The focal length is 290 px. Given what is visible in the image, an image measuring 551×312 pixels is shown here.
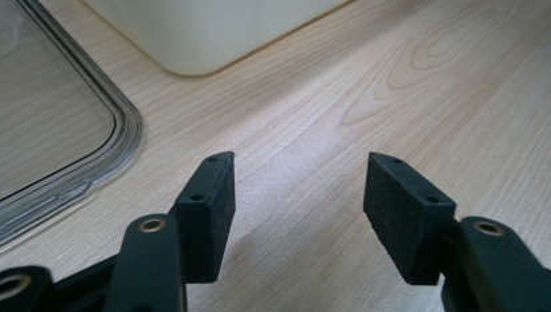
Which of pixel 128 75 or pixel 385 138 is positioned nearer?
pixel 385 138

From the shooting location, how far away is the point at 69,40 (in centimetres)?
18.6

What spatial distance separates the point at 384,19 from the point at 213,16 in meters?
0.146

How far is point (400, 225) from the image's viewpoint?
0.077 m

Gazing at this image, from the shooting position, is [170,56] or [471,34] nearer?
[170,56]

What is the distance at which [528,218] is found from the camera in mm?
128

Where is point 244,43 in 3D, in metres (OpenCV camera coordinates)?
(-0.019, -0.068, 0.176)

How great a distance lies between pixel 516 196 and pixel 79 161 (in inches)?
7.93

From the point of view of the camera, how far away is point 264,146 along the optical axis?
5.73 inches

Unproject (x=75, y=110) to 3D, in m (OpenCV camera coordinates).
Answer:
(-0.106, -0.024, 0.153)

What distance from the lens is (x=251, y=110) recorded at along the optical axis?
0.160 metres

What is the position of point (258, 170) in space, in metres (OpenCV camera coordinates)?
(-0.008, 0.007, 0.137)

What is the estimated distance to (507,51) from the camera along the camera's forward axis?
0.681ft

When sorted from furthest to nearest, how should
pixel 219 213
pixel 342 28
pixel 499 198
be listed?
pixel 342 28 → pixel 499 198 → pixel 219 213

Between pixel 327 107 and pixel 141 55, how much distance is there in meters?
0.123

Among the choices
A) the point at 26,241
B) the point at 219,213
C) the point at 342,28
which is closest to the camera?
the point at 219,213

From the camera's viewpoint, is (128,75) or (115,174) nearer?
(115,174)

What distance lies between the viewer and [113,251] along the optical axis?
0.111m

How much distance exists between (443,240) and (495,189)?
94 millimetres

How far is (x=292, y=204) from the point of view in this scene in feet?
0.417

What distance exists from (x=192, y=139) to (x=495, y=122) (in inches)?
6.56

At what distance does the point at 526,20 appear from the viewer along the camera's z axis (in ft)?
0.773
